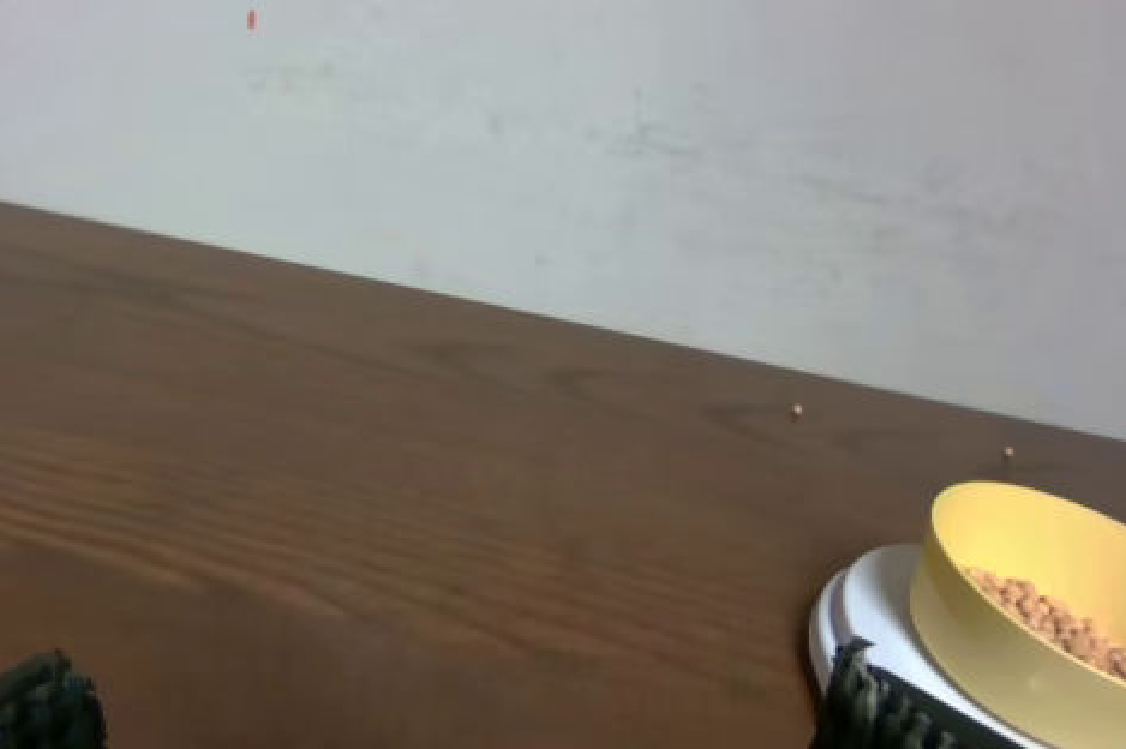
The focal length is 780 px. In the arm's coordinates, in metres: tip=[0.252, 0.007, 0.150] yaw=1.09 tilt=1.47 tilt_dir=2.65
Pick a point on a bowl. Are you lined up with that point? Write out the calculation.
Bowl: pixel (1004, 529)
Spot straight below the gripper: below the picture
Gap right in the picture ≈ 0.257 m
Gap up in the picture ≈ 0.204 m
Picture right, in the arm's axes = (cos(yaw), sin(yaw)) = (cos(1.09), sin(1.09)) = (0.462, 0.887)
Picture up, in the arm's axes = (-sin(yaw), cos(yaw)) = (-0.887, 0.462)
Move = gap right × picture right + gap up × picture up = 0.257 × (0.462, 0.887) + 0.204 × (-0.887, 0.462) = (-0.062, 0.322) m
Target = tip + move = (0.252, 0.007) + (-0.062, 0.322) = (0.190, 0.329) m
Length of the move = √((-0.062)² + 0.322²) = 0.328 m
Lined up (within 0.02 m)? 0.328 ≥ 0.02, so no
